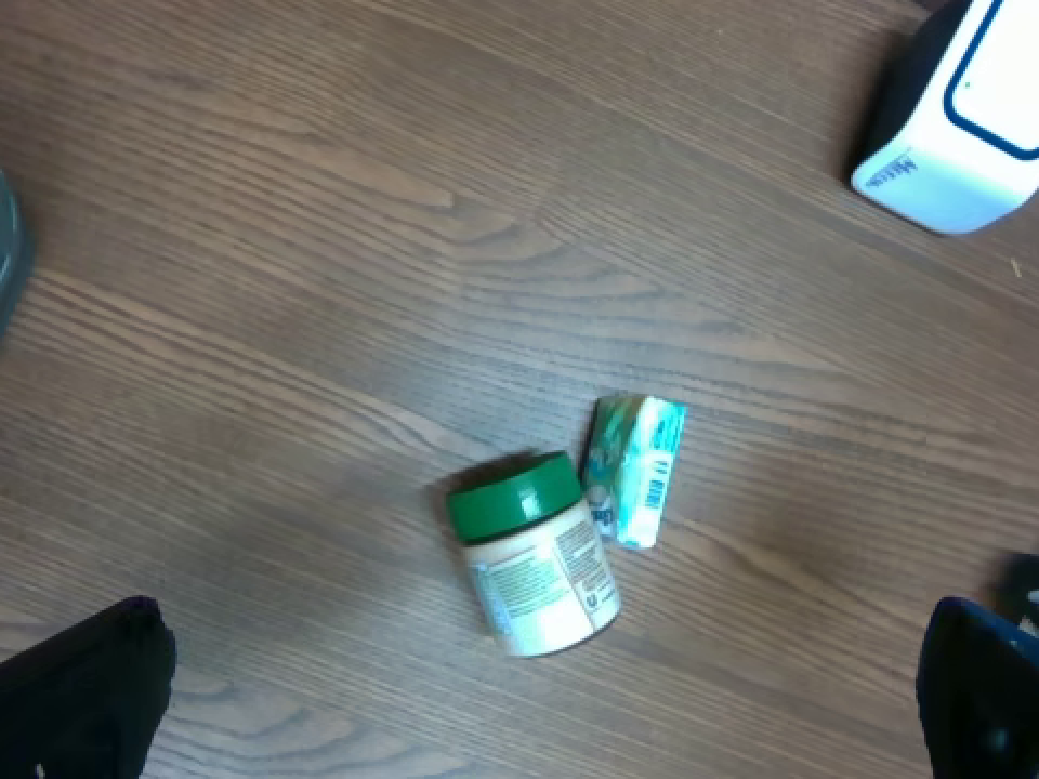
Determine the length of the teal packet. In cm, please. Number only.
7.2
How far away does the teal packet sit from the point where this was shot? In cm, please. Number only.
35.5
